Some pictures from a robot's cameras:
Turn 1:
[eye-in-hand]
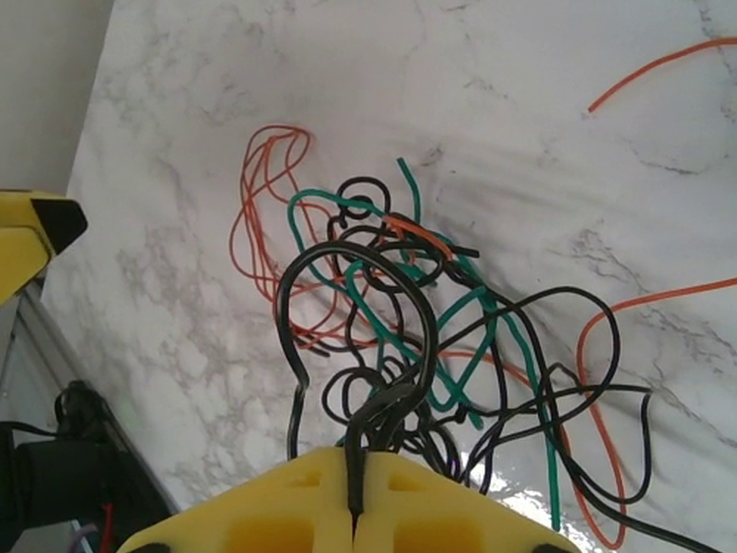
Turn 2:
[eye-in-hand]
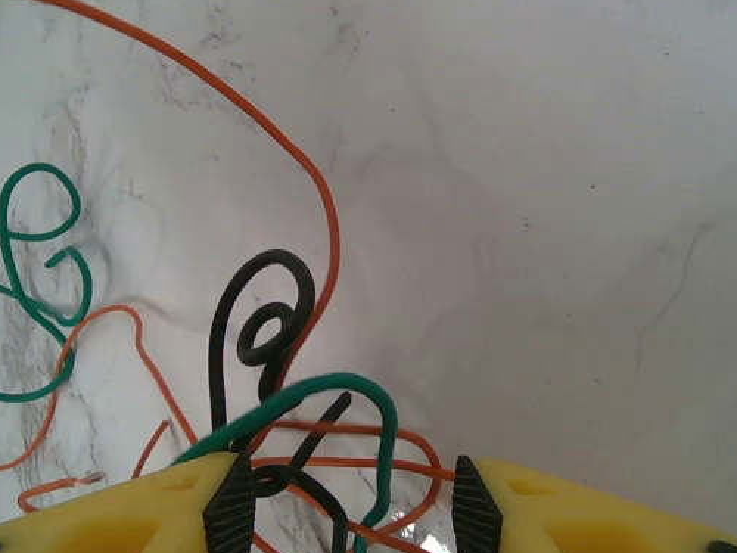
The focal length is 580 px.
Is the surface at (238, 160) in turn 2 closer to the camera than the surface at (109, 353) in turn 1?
yes

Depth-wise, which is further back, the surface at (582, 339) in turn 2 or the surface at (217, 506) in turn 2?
surface at (582, 339) in turn 2

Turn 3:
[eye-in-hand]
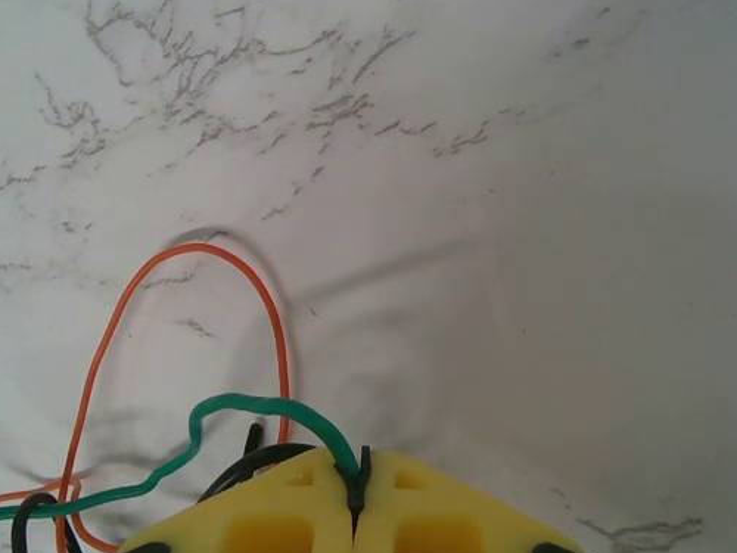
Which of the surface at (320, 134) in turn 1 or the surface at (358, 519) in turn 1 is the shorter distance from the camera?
surface at (358, 519) in turn 1

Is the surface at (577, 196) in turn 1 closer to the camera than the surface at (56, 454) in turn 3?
no

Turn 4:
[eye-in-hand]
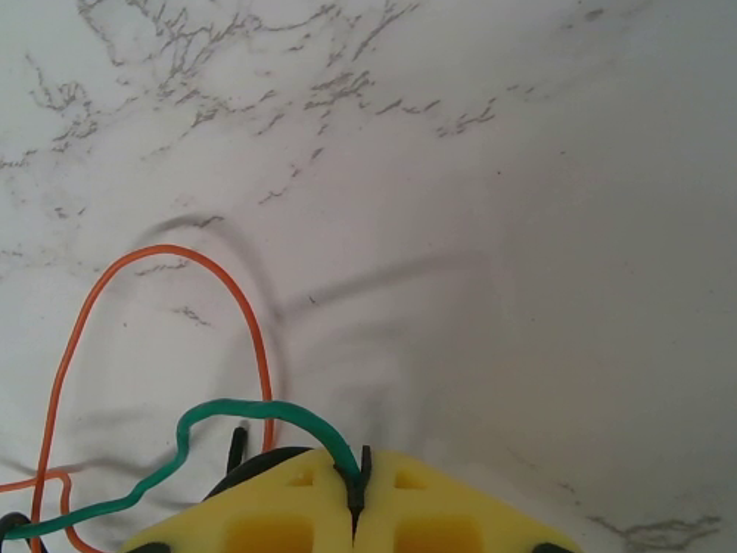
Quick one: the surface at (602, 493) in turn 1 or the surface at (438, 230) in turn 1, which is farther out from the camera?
surface at (438, 230) in turn 1

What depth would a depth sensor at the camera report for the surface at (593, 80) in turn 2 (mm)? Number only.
116

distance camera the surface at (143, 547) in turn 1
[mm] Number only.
64

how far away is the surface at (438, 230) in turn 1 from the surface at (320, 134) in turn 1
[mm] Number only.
104

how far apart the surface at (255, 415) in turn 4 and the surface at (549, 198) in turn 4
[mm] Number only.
67

